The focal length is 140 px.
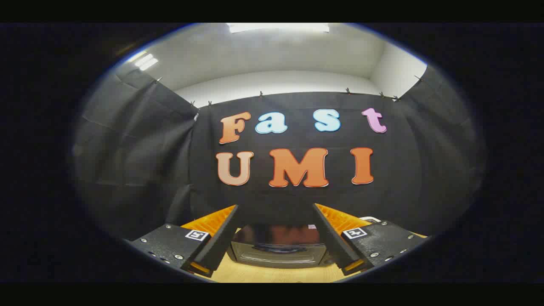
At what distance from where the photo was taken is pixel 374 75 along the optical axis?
141.4cm

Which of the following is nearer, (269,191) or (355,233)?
(355,233)

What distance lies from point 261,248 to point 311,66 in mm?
2344

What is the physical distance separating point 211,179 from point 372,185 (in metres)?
1.061

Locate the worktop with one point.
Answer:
(272, 273)

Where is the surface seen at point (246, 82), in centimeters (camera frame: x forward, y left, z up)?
(158.6, 39.3, 117.4)

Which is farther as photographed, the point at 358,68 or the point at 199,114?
the point at 358,68

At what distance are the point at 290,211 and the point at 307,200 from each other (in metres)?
0.119

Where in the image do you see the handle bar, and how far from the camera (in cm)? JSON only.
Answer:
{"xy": [276, 249], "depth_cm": 34.9}

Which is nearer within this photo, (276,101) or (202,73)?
(276,101)

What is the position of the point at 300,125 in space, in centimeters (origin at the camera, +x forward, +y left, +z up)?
(83.4, -15.7, 23.6)

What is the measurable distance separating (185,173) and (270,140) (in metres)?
0.742

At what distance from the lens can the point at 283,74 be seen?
1.586 m

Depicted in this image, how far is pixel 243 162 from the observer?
2.831 ft

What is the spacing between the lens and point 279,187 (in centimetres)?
78.9

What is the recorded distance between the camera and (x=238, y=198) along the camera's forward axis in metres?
0.828

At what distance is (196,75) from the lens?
1.544 metres

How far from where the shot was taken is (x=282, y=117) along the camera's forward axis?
0.871 meters

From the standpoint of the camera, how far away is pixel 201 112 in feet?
3.430
